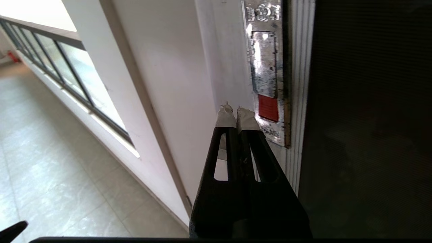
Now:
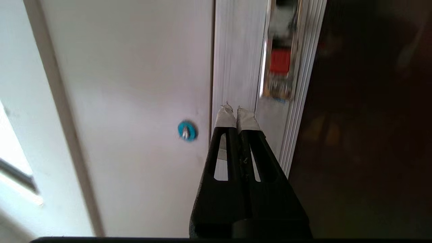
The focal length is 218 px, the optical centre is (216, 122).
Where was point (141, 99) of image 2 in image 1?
[195, 81]
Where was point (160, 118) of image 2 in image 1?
[213, 99]
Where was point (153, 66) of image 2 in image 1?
[201, 50]
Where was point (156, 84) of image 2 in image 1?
[206, 68]
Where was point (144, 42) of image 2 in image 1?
[191, 26]
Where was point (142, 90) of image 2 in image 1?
[195, 73]
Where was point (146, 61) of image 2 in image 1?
[195, 45]
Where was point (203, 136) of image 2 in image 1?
hidden
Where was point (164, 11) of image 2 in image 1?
out of view
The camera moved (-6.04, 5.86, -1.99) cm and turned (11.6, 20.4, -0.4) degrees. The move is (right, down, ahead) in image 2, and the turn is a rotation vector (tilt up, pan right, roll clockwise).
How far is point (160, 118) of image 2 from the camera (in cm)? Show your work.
Match in image 1: (213, 99)
Lens distortion: small
With the camera's turn undone = (213, 99) rotated by (-11.6, -20.4, 0.4) degrees = (131, 143)
Disparity in x = 131 − 160 = -29 px
Pixels from centre = 131 − 216 = -85 px
Depth = (focal length × move right − pixels from centre × move ahead) ÷ disparity = (218 × (-6.04) − (-85) × (-1.99)) ÷ (-29) = (-1316.72 − 169.15) ÷ (-29) = -1485.87 ÷ (-29) = 51.2 cm
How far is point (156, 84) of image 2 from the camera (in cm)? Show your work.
Match in image 1: (206, 68)
Lens distortion: small
With the camera's turn undone = (206, 68) rotated by (-11.6, -20.4, 0.4) degrees = (125, 111)
Disparity in x = 125 − 156 = -31 px
Pixels from centre = 125 − 216 = -91 px
Depth = (focal length × move right − pixels from centre × move ahead) ÷ disparity = (218 × (-6.04) − (-91) × (-1.99)) ÷ (-31) = (-1316.72 − 181.09) ÷ (-31) = -1497.81 ÷ (-31) = 48.3 cm
